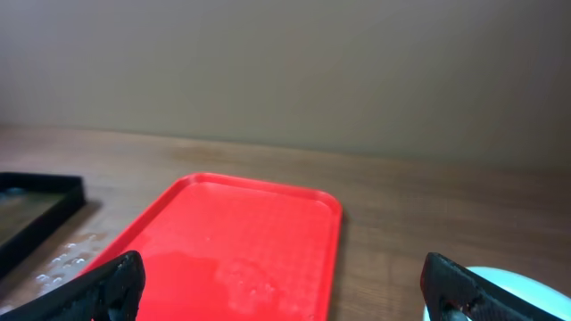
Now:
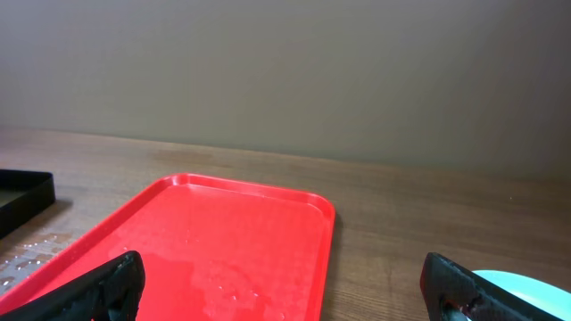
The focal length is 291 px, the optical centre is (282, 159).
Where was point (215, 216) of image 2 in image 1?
[232, 214]
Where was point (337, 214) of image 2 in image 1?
[344, 211]
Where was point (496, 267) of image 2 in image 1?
[490, 264]
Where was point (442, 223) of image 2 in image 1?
[440, 218]
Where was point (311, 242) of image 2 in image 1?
[320, 238]
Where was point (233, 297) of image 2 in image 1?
[252, 291]
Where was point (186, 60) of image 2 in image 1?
[197, 60]
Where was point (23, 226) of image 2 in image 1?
[63, 226]
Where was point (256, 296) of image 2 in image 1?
[272, 290]
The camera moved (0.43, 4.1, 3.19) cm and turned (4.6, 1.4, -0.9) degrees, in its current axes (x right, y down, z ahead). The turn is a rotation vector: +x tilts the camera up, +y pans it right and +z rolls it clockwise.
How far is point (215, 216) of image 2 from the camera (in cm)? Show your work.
Same point in image 1: (232, 214)
Lens distortion: small
Corrected for the turn = (232, 214) rotated by (-4.6, -1.4, 0.9) degrees = (223, 238)
Parallax in y = 238 - 216 = 22 px
Pixels from centre = 238 - 159 = 79 px
Depth = (focal length * move down - pixels from centre * move ahead) / parallax = (291 * 4.1 - 79 * 3.19) / 22 = (1193.1 - 252.01) / 22 = 941.09 / 22 = 42.8 cm
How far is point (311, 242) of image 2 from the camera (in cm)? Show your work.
Same point in image 1: (320, 238)
Lens distortion: small
Corrected for the turn = (320, 238) rotated by (-4.6, -1.4, 0.9) degrees = (312, 264)
Parallax in y = 264 - 242 = 22 px
Pixels from centre = 264 - 159 = 105 px
Depth = (focal length * move down - pixels from centre * move ahead) / parallax = (291 * 4.1 - 105 * 3.19) / 22 = (1193.1 - 334.95) / 22 = 858.15 / 22 = 39.0 cm
